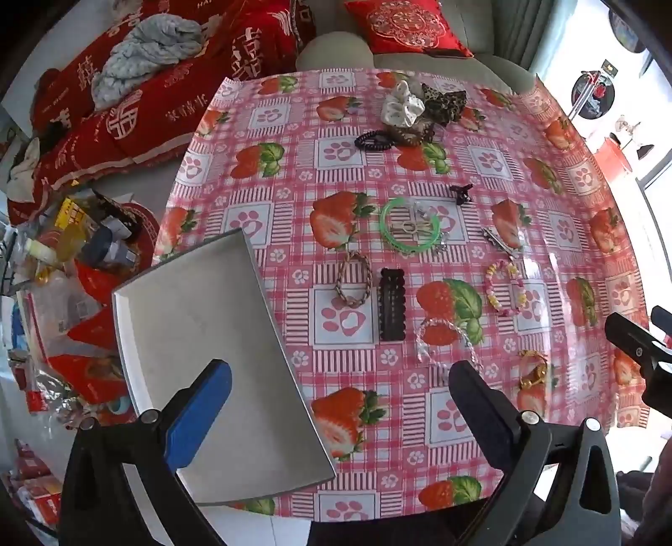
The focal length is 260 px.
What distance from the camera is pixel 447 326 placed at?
0.912 ft

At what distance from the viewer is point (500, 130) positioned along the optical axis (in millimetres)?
372

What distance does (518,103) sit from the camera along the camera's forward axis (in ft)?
1.336

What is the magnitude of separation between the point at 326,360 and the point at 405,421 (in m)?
0.113

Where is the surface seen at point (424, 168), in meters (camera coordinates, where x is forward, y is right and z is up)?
(0.342, 0.127, 0.176)

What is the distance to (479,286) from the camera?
0.290m

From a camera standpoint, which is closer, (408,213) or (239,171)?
(408,213)

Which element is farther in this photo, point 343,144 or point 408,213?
point 343,144

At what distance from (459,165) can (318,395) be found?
0.383 meters

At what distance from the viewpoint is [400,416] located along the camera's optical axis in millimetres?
254

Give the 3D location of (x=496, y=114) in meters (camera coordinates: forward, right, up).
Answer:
(0.388, 0.339, 0.371)

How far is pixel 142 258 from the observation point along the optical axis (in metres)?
0.543

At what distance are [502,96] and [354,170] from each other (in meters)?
0.495

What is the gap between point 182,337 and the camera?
0.280 m

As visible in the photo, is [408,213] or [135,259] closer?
[408,213]

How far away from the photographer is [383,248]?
30.8cm

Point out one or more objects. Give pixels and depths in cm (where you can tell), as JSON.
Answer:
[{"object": "pink strawberry tablecloth", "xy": [420, 177], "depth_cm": 33.7}, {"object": "grey tray", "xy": [201, 337], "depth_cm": 27.9}, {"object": "red cushion", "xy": [402, 25]}, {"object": "silver clip", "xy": [499, 242], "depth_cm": 30.5}, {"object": "clear bead bracelet", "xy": [445, 339]}, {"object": "black coil hair tie", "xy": [373, 140]}]

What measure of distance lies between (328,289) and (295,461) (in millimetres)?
203
